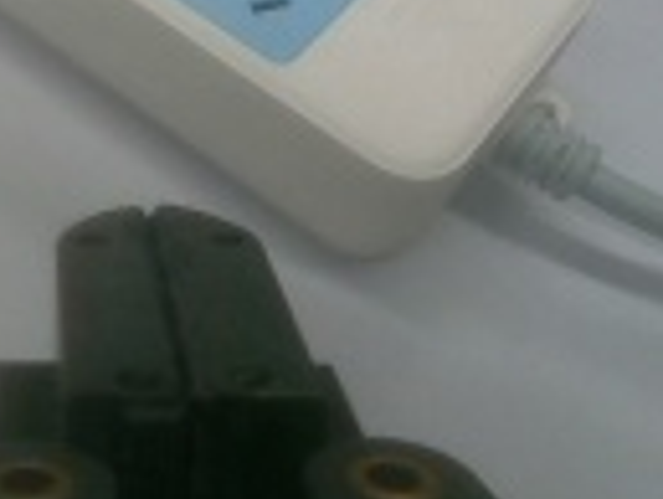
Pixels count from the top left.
Input: the surface at column 459, row 100 further than 130 mm from cam
Output: yes
Input: Determine the distance from the surface at column 609, row 326 to the surface at column 357, row 79. Give it in mm. Leave out the unit.
Output: 68
Input: Distance of the surface at column 177, row 264 from the lens, in mm? Leave out the unit.
Output: 110
Input: 100 mm: is the surface at column 362, row 7 farther than that from the camera?
Output: yes
Input: Say how far the surface at column 362, row 7 is from the surface at column 177, row 264. Give it in mm. Leave out the unit.
Output: 108
Input: How far apart are the surface at column 177, row 120 and the surface at column 619, row 455 in real space, point to point, in mm? Leave out the unit.
Output: 97
Input: what is distance of the surface at column 619, row 455 to the camera
Give it in mm. Leave out the unit.
Output: 211
Input: The surface at column 177, row 120 — depth, in mm? Leave out the unit.
Output: 210
